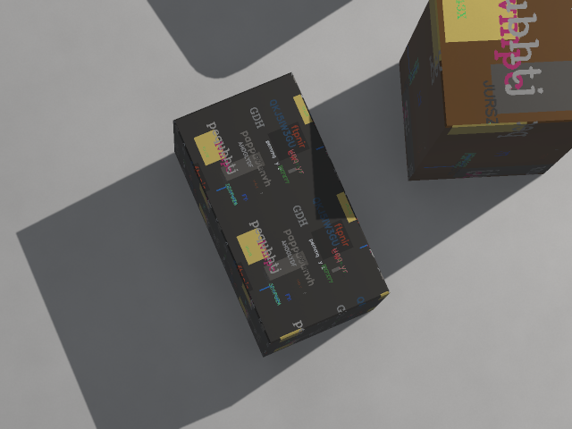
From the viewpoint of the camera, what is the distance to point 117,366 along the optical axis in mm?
866

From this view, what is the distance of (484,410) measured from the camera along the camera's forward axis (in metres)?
0.873

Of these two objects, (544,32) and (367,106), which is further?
(367,106)

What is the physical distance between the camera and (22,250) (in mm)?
874

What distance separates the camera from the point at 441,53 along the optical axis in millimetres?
768

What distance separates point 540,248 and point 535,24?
0.162 metres

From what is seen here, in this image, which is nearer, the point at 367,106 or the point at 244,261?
the point at 244,261

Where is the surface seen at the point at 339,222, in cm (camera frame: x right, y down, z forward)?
(2.7, 0.4, 80.8)

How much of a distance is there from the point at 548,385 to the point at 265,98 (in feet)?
0.734

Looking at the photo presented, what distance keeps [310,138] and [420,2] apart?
0.464 ft

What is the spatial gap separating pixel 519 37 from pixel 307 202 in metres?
0.133

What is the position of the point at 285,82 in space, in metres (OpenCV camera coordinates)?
(0.000, -0.067, 0.818)

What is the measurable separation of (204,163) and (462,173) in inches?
6.11

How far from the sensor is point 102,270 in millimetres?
874

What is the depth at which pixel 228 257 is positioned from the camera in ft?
2.709

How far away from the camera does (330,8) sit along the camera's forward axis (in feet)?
2.975

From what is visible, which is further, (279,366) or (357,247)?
(279,366)

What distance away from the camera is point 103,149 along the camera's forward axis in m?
0.886

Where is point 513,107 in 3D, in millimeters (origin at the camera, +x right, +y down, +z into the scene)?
(108, -51, 765)

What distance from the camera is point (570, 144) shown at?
0.820 metres

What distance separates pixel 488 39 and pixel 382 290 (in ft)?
0.442
